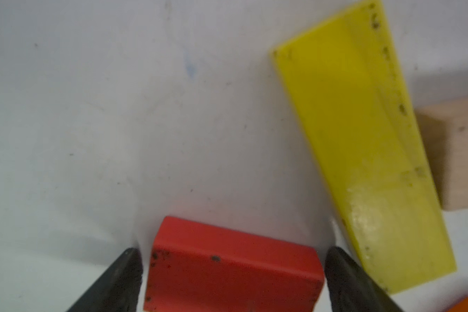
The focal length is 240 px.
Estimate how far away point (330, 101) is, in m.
0.062
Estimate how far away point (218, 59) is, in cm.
7.1
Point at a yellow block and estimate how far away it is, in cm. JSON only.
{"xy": [338, 69], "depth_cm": 6.0}
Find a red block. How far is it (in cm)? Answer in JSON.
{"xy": [229, 278], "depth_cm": 7.6}
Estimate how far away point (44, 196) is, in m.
0.086
